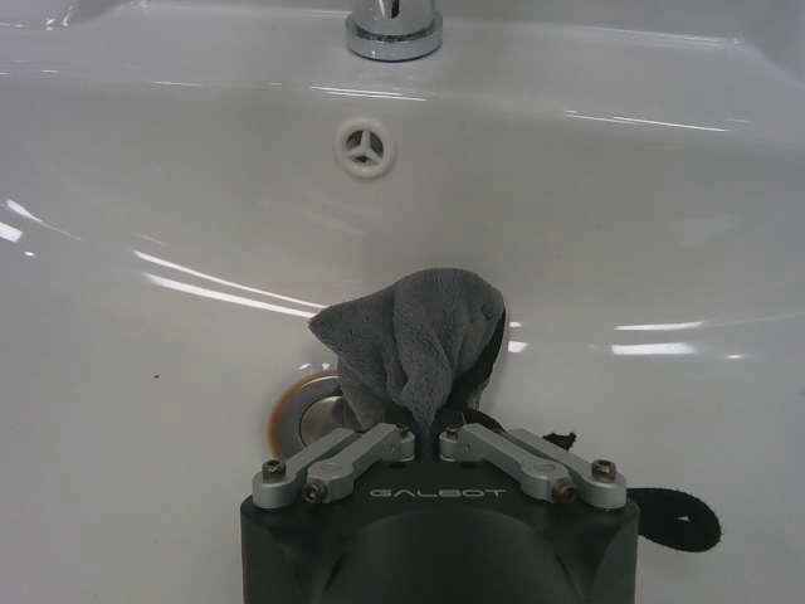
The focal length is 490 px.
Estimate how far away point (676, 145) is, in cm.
20.1
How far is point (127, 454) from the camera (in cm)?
23.2
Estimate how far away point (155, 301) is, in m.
0.276
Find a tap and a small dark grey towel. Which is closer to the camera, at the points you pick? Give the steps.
Tap: at (386, 30), depth ≈ 23.3 cm
Small dark grey towel: at (404, 340), depth ≈ 19.0 cm
Comparison: 19.0 < 23.3
Answer: small dark grey towel
